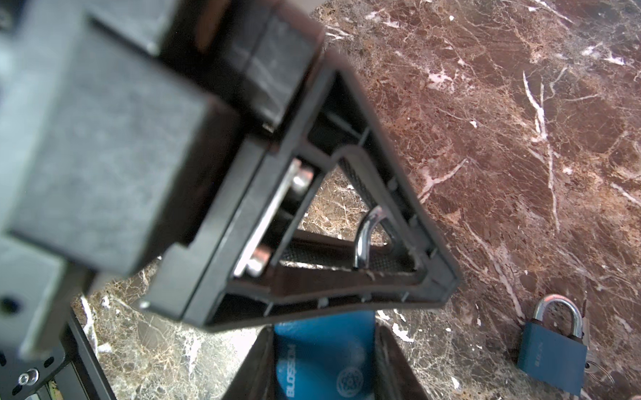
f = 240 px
Is it the held blue padlock near (327,367) or pixel (191,377) that's closer to the camera?
=> held blue padlock near (327,367)
Is it pixel (318,361) or pixel (585,395) that's closer to the camera?
=> pixel (318,361)
Find the distance between pixel (481,228) and the camera. Give it in millimeters. Leave out the unit.
=> 244
Pixel (65,349) is how far from the camera? Give it in millimeters. Leave out the unit.
=> 240
How far is pixel (585,395) to the held blue padlock near (327,367)? Give it in millimeters. Leave out the unit.
=> 282
Find the depth of pixel (602,58). Give it in millimeters. Leave out the unit.
=> 275
Depth estimate for pixel (588,66), please. Give it in millimeters. Leave out the unit.
=> 274
